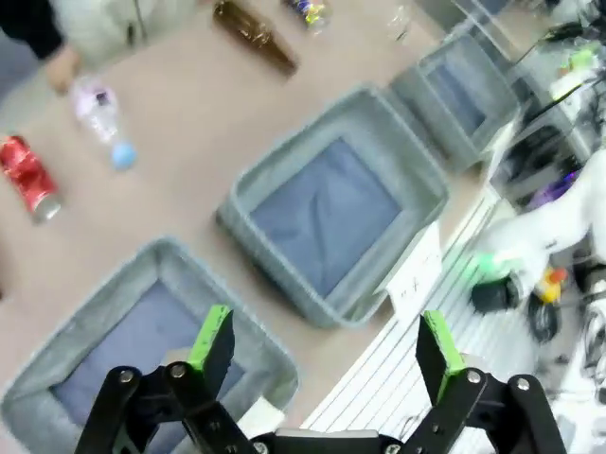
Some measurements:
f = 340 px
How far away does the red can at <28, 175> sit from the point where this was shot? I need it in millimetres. 347mm
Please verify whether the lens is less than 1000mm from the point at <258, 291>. yes
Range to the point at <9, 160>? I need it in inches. 13.1in
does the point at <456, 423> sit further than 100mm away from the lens no
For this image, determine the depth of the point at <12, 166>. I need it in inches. 13.1in
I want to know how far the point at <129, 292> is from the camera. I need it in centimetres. 36.7cm
